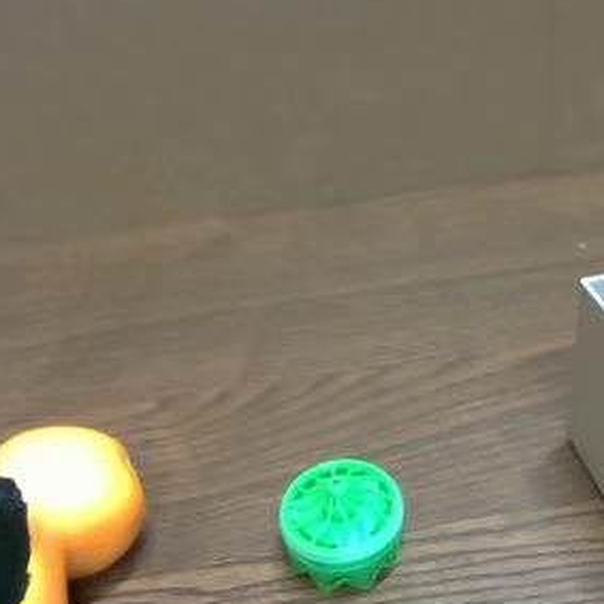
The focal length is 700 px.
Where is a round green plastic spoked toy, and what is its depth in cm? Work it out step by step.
Pixel: (340, 502)
Endpoints: (342, 459), (342, 585)
Apparent size = 585 - 459 = 126 px
Real size ~ 5.3 cm
Depth = focal length * real size / apparent size = 700 * 5.3 / 126 = 29.4 cm
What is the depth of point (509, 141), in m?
0.61
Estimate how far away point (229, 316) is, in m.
0.47
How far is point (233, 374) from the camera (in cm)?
41.2
